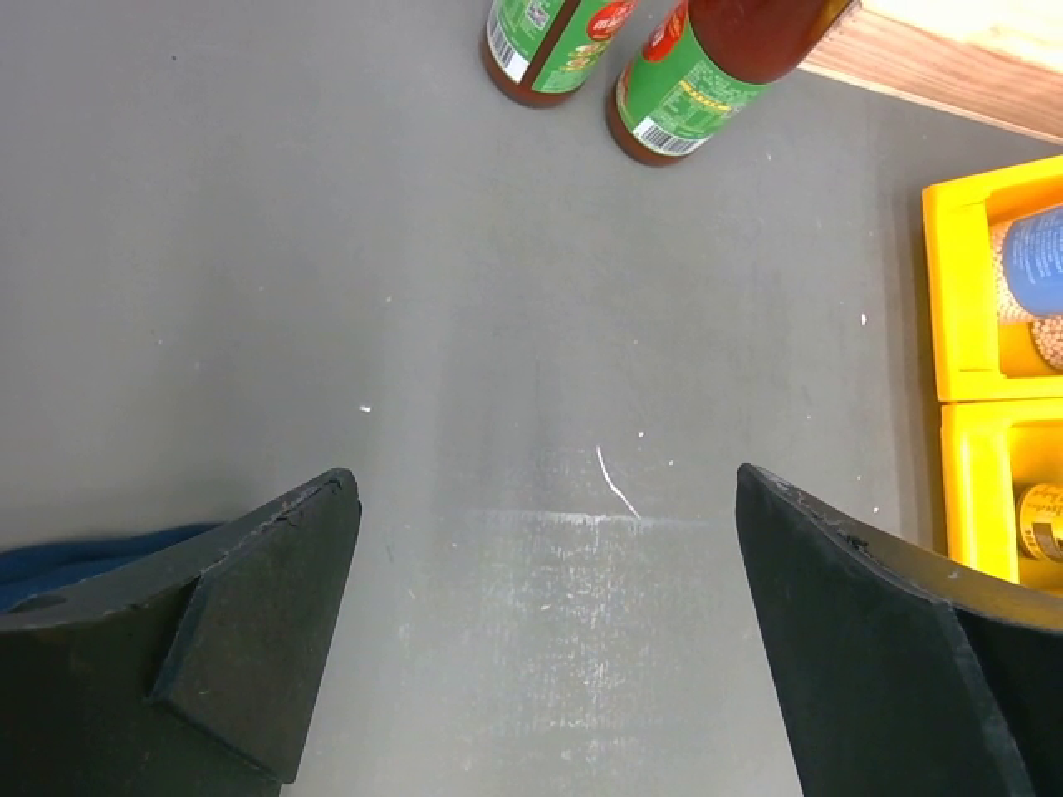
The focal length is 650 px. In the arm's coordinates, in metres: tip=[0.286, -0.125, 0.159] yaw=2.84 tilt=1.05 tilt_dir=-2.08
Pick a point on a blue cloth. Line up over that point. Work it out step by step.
Blue cloth: at (53, 565)
Spot straight below the gripper: (438, 488)
Gap right in the picture ≈ -0.138 m
Gap up in the picture ≈ -0.027 m
Picture right, in the arm's axes = (cos(yaw), sin(yaw)) = (cos(2.84), sin(2.84)) = (-0.955, 0.297)
Picture up, in the arm's axes = (-sin(yaw), cos(yaw)) = (-0.297, -0.955)
Move = gap right * picture right + gap up * picture up = -0.138 * (-0.955, 0.297) + (-0.027) * (-0.297, -0.955) = (0.140, -0.015) m
Target = tip + move = (0.286, -0.125) + (0.140, -0.015) = (0.426, -0.140) m
Distance to move = sqrt(0.140^2 + (-0.015)^2) = 0.141 m
Lined up to begin with (within 0.02 m)? 0.141 >= 0.02, so no
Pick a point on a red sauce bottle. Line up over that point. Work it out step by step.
Red sauce bottle: at (718, 50)
Spot straight below the gripper: (438, 488)
Gap right in the picture ≈ 0.087 m
Gap up in the picture ≈ 0.164 m
Picture right, in the arm's axes = (cos(yaw), sin(yaw)) = (cos(2.84), sin(2.84)) = (-0.955, 0.297)
Picture up, in the arm's axes = (-sin(yaw), cos(yaw)) = (-0.297, -0.955)
Move = gap right * picture right + gap up * picture up = 0.087 * (-0.955, 0.297) + 0.164 * (-0.297, -0.955) = (-0.132, -0.131) m
Target = tip + move = (0.286, -0.125) + (-0.132, -0.131) = (0.154, -0.256) m
Distance to move = sqrt((-0.132)^2 + (-0.131)^2) = 0.186 m
Lined up to begin with (within 0.02 m)? 0.186 >= 0.02, so no
